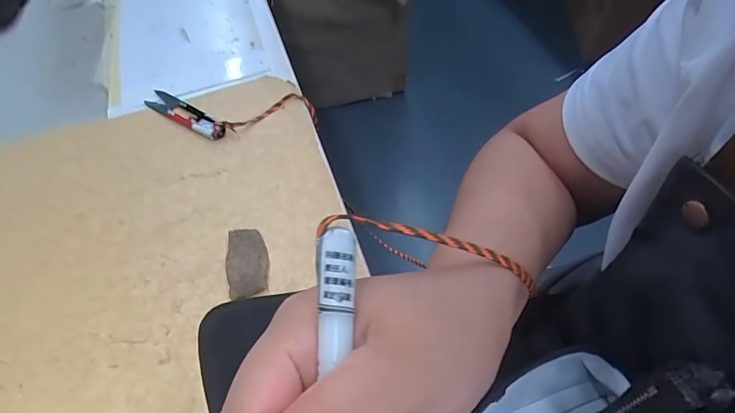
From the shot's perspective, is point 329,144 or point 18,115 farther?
point 329,144

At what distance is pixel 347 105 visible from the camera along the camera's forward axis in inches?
57.30

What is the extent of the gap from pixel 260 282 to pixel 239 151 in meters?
0.135

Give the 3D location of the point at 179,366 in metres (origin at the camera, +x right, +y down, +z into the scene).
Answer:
(-0.125, 0.106, 0.285)

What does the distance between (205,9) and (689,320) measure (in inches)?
22.12

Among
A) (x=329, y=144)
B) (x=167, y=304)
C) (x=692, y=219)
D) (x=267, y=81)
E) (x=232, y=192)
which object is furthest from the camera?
(x=329, y=144)

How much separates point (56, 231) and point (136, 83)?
0.184 metres

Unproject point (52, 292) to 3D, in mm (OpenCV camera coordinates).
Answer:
(-235, 64, 321)

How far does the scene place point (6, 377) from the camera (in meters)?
0.289

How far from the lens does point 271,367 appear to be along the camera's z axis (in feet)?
0.413

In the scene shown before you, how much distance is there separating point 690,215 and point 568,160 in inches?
3.46

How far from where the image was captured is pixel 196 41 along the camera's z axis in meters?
0.491

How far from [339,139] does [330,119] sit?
8.9 cm

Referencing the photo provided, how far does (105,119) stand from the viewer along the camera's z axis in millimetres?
423

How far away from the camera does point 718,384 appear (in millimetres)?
190

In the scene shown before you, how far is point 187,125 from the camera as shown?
1.340 ft

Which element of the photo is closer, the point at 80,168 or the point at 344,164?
the point at 80,168

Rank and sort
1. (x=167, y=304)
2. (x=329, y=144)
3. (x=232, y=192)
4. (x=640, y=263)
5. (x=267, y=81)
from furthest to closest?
(x=329, y=144), (x=267, y=81), (x=232, y=192), (x=167, y=304), (x=640, y=263)

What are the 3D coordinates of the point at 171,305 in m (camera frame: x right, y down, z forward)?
(-0.141, 0.072, 0.310)

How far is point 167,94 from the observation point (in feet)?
1.440

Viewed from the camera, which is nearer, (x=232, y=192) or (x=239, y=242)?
(x=239, y=242)

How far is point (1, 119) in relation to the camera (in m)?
0.467
